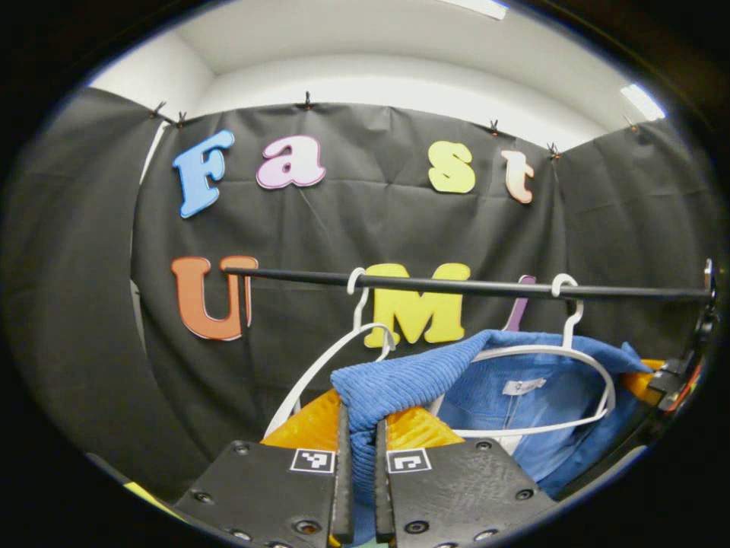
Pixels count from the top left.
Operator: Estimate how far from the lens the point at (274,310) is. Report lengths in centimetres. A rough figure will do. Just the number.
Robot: 67
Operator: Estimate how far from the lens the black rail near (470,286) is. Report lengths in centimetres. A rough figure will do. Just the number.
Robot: 22
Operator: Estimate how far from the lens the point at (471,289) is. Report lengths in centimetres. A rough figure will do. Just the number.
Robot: 22
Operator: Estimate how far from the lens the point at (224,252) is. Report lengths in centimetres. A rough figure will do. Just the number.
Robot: 64
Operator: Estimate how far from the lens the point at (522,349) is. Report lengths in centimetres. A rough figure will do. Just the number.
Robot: 17
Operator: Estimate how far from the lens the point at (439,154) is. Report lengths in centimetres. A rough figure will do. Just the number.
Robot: 71
